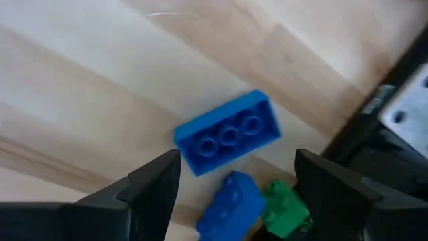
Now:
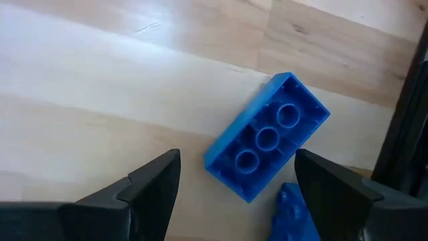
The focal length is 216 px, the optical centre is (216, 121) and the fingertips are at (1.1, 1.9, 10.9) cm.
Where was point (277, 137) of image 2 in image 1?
[237, 138]
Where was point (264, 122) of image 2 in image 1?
[232, 124]
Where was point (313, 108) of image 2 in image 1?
[272, 128]
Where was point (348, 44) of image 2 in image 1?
[318, 80]
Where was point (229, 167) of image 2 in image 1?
[191, 147]
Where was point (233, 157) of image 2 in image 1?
[197, 140]
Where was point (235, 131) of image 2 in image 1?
[207, 124]
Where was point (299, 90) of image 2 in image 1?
[268, 110]
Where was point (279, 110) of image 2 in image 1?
[247, 119]
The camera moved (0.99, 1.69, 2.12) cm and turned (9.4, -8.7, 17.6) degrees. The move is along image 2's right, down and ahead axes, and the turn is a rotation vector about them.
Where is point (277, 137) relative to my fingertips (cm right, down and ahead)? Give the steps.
Match in image 1: (237, 138)
Lens distortion: small
With the camera's turn undone = (237, 138) rotated by (-9.4, 8.7, -17.6) degrees = (281, 162)
Parallax in y = 162 - 137 = 25 px
Pixels from centre = 162 - 121 = 41 px
Depth = (focal length * move down - pixels from centre * move ahead) / parallax = (216 * 1.69 - 41 * 2.12) / 25 = (365.04 - 86.92) / 25 = 278.12 / 25 = 11.1 cm
Right of the camera = (x - centre x) * depth / focal length = (277 - 216) * 11.1 / 216 = 3.1 cm
Down from the camera = (y - centre y) * depth / focal length = (137 - 121) * 11.1 / 216 = 0.8 cm
From the fingertips = (right, down, depth) - fingertips = (3.1, 0.8, 11.1) - (1.1, 1.9, 10.9) = (2.0, -1.1, 0.2) cm
If I closed now, would that point be between the fingertips? maybe
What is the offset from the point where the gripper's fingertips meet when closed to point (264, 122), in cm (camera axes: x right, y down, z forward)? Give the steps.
Match in image 1: (232, 124)
Lens distortion: small
With the camera's turn undone = (232, 124) rotated by (-9.4, 8.7, -17.6) degrees = (271, 149)
Parallax in y = 149 - 122 = 27 px
Pixels from centre = 149 - 121 = 28 px
Depth = (focal length * move down - pixels from centre * move ahead) / parallax = (216 * 1.69 - 28 * 2.12) / 27 = (365.04 - 59.36) / 27 = 305.68 / 27 = 11.3 cm
Right of the camera = (x - centre x) * depth / focal length = (264 - 216) * 11.3 / 216 = 2.5 cm
Down from the camera = (y - centre y) * depth / focal length = (122 - 121) * 11.3 / 216 = 0.1 cm
From the fingertips = (right, down, depth) - fingertips = (2.5, 0.1, 11.3) - (1.1, 1.9, 10.9) = (1.4, -1.8, 0.4) cm
If I closed now, would that point be between the fingertips? maybe
